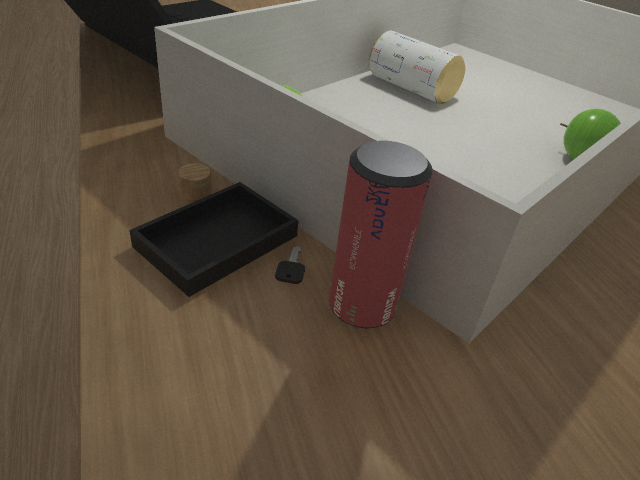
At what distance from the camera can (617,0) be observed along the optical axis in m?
3.87

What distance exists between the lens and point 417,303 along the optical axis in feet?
1.38

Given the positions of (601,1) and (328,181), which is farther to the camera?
(601,1)

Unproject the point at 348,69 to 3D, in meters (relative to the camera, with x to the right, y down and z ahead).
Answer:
(0.041, -0.246, 0.767)

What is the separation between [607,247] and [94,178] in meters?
0.50

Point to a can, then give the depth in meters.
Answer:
(377,231), 0.340 meters

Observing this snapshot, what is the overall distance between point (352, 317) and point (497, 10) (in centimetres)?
70.2

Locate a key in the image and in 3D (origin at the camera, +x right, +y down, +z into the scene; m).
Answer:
(291, 269), at (-0.024, 0.024, 0.441)

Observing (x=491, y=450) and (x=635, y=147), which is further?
(x=635, y=147)

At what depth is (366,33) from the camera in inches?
29.77

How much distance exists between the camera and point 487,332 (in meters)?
0.41

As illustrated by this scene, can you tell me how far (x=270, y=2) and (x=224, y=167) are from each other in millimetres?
647

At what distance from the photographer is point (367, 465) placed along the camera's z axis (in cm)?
31.7

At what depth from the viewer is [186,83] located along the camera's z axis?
52.5 centimetres

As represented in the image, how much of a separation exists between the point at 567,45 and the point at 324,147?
594 millimetres

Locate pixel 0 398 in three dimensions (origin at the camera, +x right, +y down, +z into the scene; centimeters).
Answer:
(-62.7, 31.1, 104.4)

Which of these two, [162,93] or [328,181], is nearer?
[328,181]

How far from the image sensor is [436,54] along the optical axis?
0.70 m

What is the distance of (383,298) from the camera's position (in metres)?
0.38
